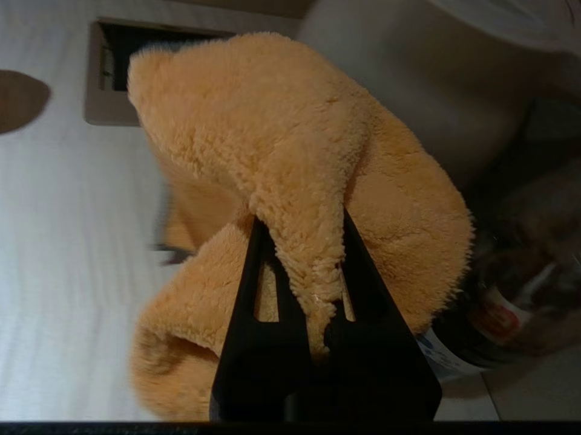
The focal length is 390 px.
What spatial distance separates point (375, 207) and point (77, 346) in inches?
7.39

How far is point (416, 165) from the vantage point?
13.7cm

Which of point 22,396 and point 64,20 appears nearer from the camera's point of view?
point 22,396

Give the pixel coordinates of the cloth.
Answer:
(295,157)

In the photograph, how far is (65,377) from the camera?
20.4 centimetres

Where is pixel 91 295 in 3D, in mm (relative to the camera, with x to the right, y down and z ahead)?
(-121, 47, 229)

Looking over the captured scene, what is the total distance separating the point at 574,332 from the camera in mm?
146

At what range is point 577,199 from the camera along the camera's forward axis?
0.13m

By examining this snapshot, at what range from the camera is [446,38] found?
0.16 meters

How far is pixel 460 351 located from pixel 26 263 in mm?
243

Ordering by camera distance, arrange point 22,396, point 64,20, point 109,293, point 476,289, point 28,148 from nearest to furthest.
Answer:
point 476,289
point 22,396
point 109,293
point 28,148
point 64,20

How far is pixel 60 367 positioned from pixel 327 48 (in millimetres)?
222

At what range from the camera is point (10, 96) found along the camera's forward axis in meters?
0.28

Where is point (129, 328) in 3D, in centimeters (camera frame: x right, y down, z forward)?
(-9.6, 6.6, 22.7)

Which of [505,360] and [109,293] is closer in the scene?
[505,360]

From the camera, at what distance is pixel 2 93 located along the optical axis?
0.932ft

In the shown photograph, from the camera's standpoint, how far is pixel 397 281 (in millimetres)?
122

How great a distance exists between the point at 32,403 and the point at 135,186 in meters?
0.15
